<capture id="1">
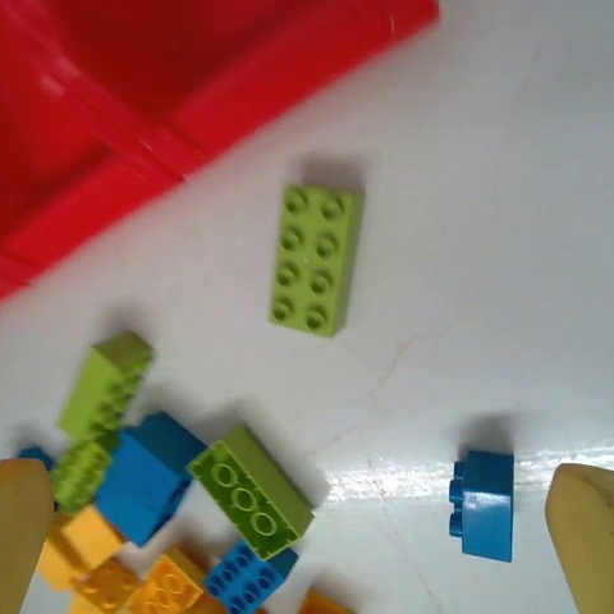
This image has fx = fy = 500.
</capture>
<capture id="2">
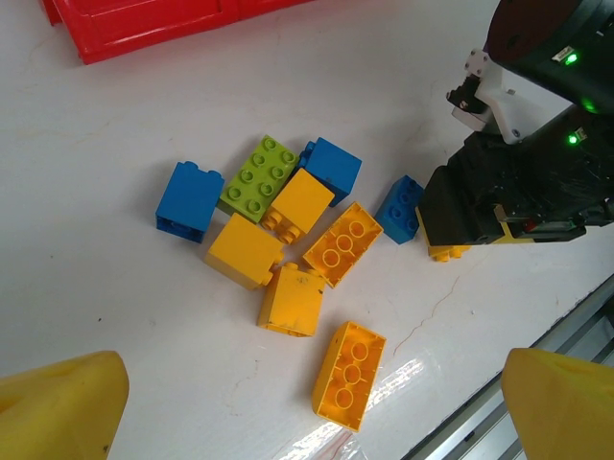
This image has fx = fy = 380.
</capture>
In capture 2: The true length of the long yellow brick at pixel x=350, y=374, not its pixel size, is 2.5 inches.
